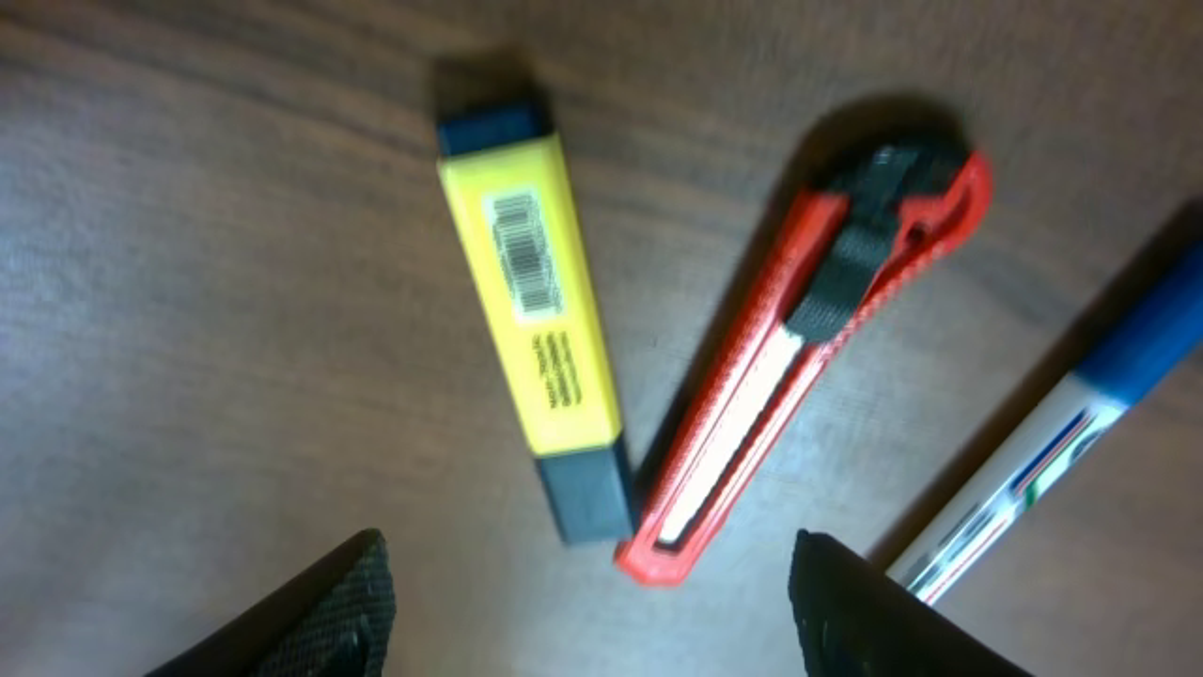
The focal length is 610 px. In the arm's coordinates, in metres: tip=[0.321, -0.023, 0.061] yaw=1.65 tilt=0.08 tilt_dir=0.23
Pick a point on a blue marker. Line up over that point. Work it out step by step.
Blue marker: at (1155, 337)
Going straight down, the gripper lands at: (594, 368)
Gap right in the image ≈ 0.131 m
Gap up in the image ≈ 0.008 m
Image right, in the arm's axes = (cos(yaw), sin(yaw)) = (cos(1.65), sin(1.65)) = (-0.079, 0.997)
Image up, in the arm's axes = (-sin(yaw), cos(yaw)) = (-0.997, -0.079)
Move = gap right · image right + gap up · image up = 0.131 · (-0.079, 0.997) + 0.008 · (-0.997, -0.079) = (-0.018, 0.130) m
New position = tip + move = (0.321, -0.023) + (-0.018, 0.130) = (0.303, 0.107) m
Length of the move = √((-0.018)² + 0.130²) = 0.131 m
Already lined up (within 0.02 m)? 0.131 ≥ 0.02, so no
